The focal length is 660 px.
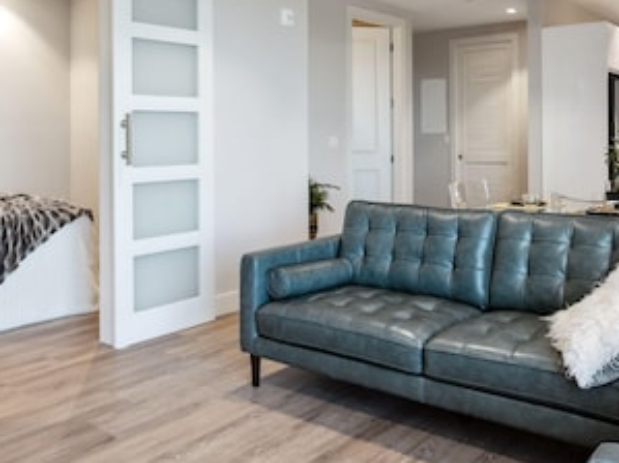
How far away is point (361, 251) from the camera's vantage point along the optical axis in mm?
3547

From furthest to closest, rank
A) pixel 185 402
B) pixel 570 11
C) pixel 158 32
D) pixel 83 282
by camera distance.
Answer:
1. pixel 570 11
2. pixel 83 282
3. pixel 158 32
4. pixel 185 402

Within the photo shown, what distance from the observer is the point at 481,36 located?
7.66 meters

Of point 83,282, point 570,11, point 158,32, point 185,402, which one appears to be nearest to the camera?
point 185,402

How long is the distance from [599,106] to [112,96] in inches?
165

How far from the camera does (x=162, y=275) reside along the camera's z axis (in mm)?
4291

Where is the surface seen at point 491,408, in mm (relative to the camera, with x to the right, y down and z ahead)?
(694, 656, 2500)

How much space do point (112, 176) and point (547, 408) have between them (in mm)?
2723

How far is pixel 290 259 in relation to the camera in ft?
11.3

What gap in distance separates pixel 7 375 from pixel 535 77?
16.0ft

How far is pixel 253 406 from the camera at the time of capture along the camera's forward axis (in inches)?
126

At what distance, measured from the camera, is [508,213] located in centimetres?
313

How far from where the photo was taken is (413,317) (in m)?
2.89

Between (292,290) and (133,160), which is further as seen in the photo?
(133,160)

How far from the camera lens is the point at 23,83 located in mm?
6708

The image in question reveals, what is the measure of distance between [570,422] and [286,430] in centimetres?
119

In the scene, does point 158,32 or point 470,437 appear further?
point 158,32

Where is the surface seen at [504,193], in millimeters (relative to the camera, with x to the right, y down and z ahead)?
(2379, -473, 7754)

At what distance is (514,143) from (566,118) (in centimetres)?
167

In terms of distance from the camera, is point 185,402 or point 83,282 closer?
point 185,402

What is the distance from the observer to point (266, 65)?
15.7ft

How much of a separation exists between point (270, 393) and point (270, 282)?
0.53 m

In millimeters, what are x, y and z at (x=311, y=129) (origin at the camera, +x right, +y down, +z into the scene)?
(35, -951, 5961)
